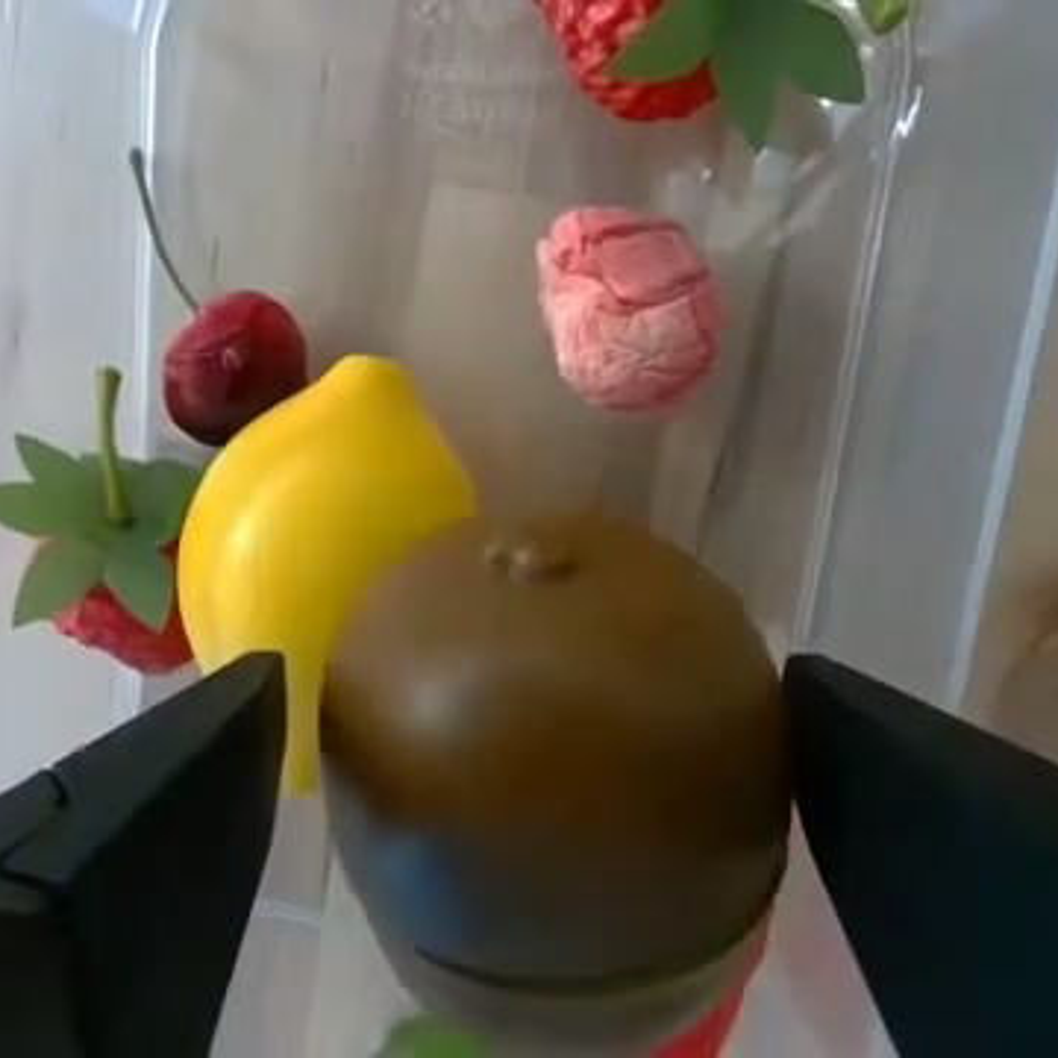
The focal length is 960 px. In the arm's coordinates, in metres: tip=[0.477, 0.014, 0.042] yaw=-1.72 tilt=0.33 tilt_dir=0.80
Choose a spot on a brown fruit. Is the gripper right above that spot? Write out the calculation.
Brown fruit: at (548, 721)
Where the gripper would land: (556, 703)
Error right in the image ≈ 0.003 m
Error up in the image ≈ 0.007 m
Image right, in the arm's axes = (cos(yaw), sin(yaw)) = (cos(-1.72), sin(-1.72)) = (-0.149, -0.989)
Image up, in the arm's axes = (-sin(yaw), cos(yaw)) = (0.989, -0.149)
Move = error right · image right + error up · image up = 0.003 · (-0.149, -0.989) + 0.007 · (0.989, -0.149) = (0.006, -0.004) m
Target = tip + move = (0.477, 0.014) + (0.006, -0.004) = (0.483, 0.010) m
Distance to move = √(0.006² + (-0.004)²) = 0.007 m
Lined up (within 0.02 m)? 0.007 < 0.02, so yes
